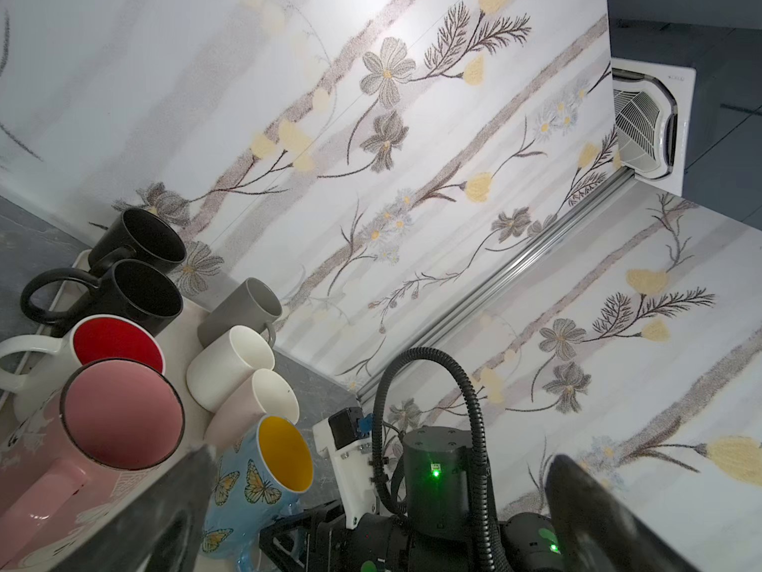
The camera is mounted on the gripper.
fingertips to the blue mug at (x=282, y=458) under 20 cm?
No.
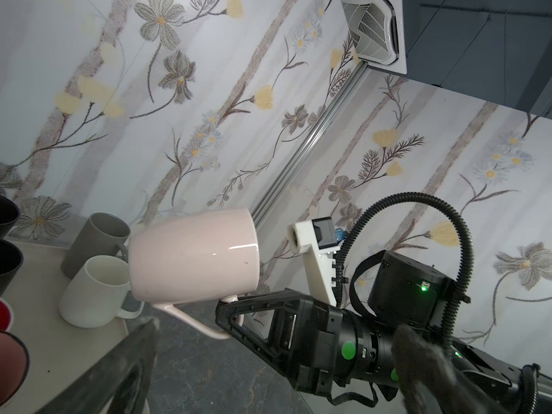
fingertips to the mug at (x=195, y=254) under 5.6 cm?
No.
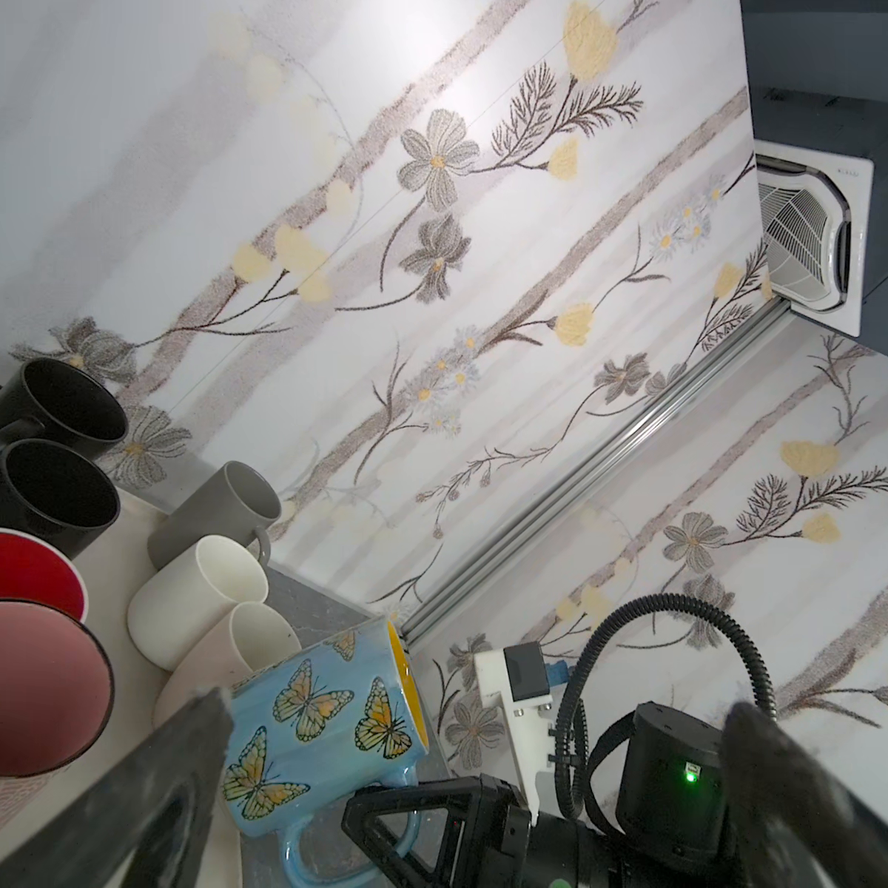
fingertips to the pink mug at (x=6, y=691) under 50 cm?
Yes.
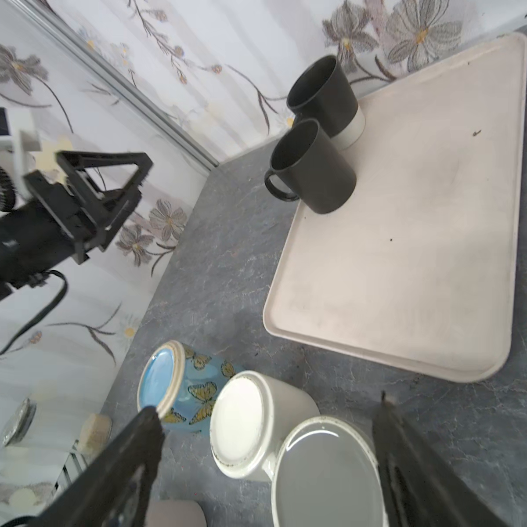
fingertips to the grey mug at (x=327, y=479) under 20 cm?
Yes.
